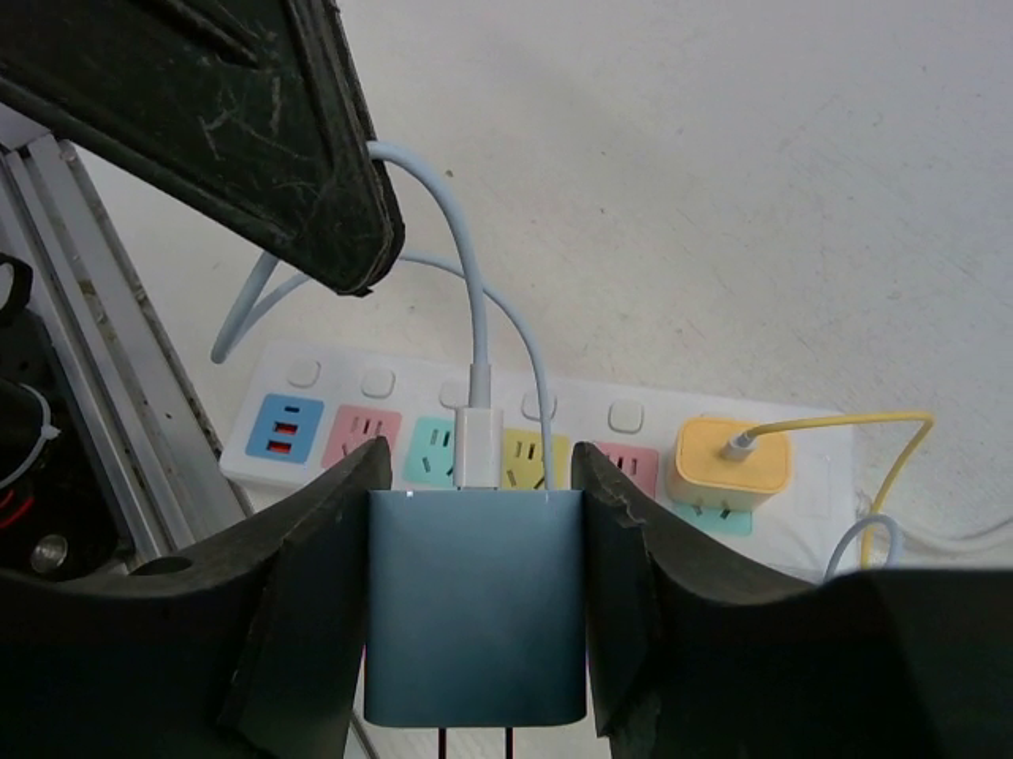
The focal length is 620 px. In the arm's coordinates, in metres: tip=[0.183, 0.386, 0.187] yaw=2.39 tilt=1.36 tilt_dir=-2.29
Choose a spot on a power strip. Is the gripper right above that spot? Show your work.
Power strip: at (318, 399)
Going straight down, the gripper lands at: (480, 457)
Gap right in the picture ≈ -0.109 m
Gap up in the picture ≈ 0.087 m
Picture right, in the arm's axes = (cos(yaw), sin(yaw)) = (cos(2.39), sin(2.39)) = (-0.731, 0.683)
Picture up, in the arm's axes = (-sin(yaw), cos(yaw)) = (-0.683, -0.731)
Move = gap right · picture right + gap up · picture up = -0.109 · (-0.731, 0.683) + 0.087 · (-0.683, -0.731) = (0.020, -0.138) m
New position = tip + move = (0.183, 0.386) + (0.020, -0.138) = (0.203, 0.248) m
Distance to move = √(0.020² + (-0.138)²) = 0.139 m
Lined up (within 0.02 m)? 0.139 ≥ 0.02, so no
